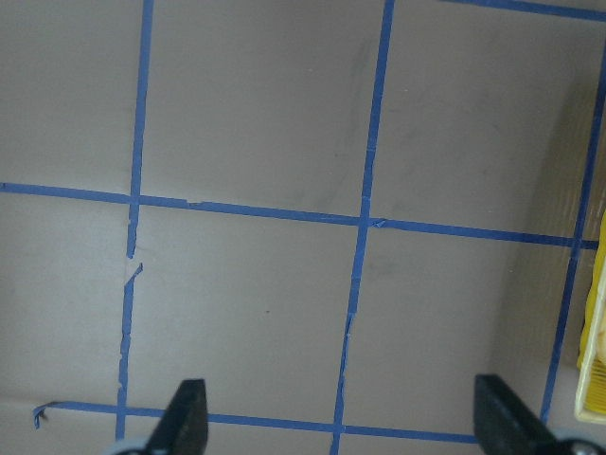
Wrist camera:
Question: Is point (x=526, y=297) at less than 20 centimeters from the camera? Yes or no?
Answer: No.

Question: Next, the distance between point (x=6, y=389) and point (x=306, y=326). Report lengths in centimeters. Number only.
Answer: 34.2

Question: If I drew a straight line from point (x=126, y=75) to point (x=526, y=297), how long would it be (centimeters)? Number only.
Answer: 49.3

Question: How far off is point (x=126, y=75) from whoever took this picture (centimeters)? Number only.
Answer: 45.2

